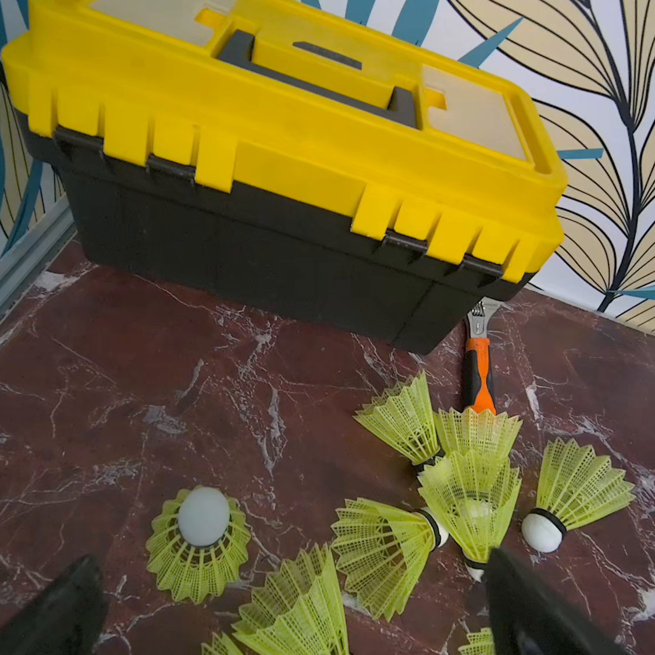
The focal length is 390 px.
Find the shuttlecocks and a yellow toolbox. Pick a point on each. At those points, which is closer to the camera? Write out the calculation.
Shuttlecocks: at (200, 545), depth ≈ 19.5 cm
Yellow toolbox: at (281, 152), depth ≈ 22.9 cm
Comparison: 19.5 < 22.9
Closer to the camera: shuttlecocks
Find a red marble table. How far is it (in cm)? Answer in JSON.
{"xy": [98, 394], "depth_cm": 28.7}
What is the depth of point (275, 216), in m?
0.262
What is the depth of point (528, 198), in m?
0.241
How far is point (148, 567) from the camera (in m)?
0.234
